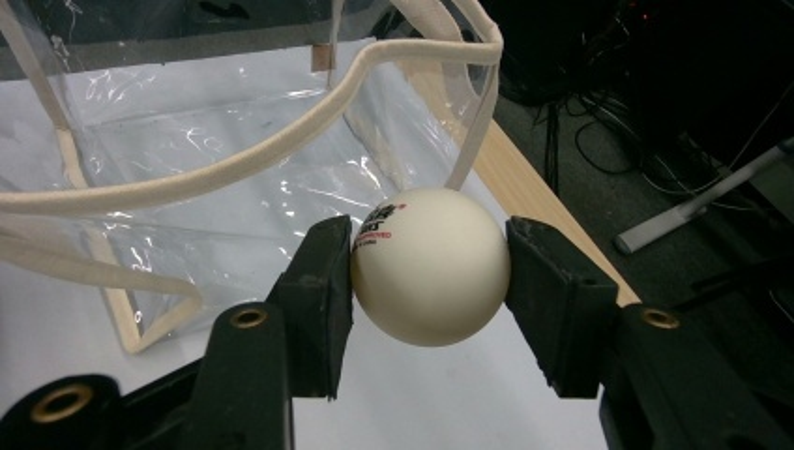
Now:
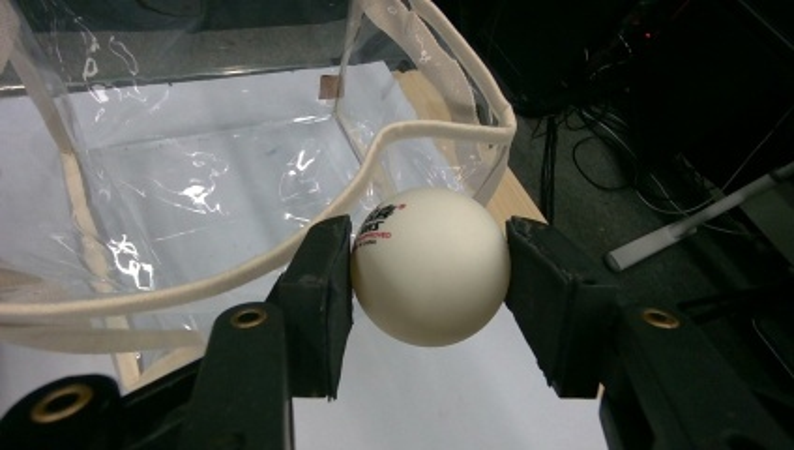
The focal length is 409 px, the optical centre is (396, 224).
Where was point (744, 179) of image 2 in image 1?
[752, 154]
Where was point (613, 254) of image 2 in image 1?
[622, 236]
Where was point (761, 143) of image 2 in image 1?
[767, 116]
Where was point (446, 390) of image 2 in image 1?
[452, 349]
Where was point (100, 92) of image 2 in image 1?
[93, 72]
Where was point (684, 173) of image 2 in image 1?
[690, 153]
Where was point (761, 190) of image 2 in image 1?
[770, 163]
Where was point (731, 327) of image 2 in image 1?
[747, 305]
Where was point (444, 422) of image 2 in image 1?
[452, 380]
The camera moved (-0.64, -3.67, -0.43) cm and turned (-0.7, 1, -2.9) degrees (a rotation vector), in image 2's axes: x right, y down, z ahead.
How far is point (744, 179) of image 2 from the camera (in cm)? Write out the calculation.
Same point in image 1: (752, 154)
Lens distortion: small
With the camera's turn undone = (752, 154) rotated by (0.7, -1, 2.9) degrees = (743, 168)
Parallax in y = 168 - 179 = -11 px
Pixels from centre = 168 - 224 = -56 px
Depth = (focal length * move down - pixels from centre * move ahead) / parallax = (409 * (-3.67) - (-56) * (-0.43)) / (-11) = (-1501.03 - 24.08) / (-11) = -1525.11 / (-11) = 138.6 cm
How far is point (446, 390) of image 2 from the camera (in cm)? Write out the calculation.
Same point in image 1: (452, 349)
Lens distortion: small
With the camera's turn undone = (452, 349) rotated by (0.7, -1, 2.9) degrees = (438, 346)
Parallax in y = 346 - 390 = -44 px
Pixels from centre = 346 - 224 = 122 px
Depth = (focal length * move down - pixels from centre * move ahead) / parallax = (409 * (-3.67) - 122 * (-0.43)) / (-44) = (-1501.03 - (-52.46)) / (-44) = -1448.57 / (-44) = 32.9 cm
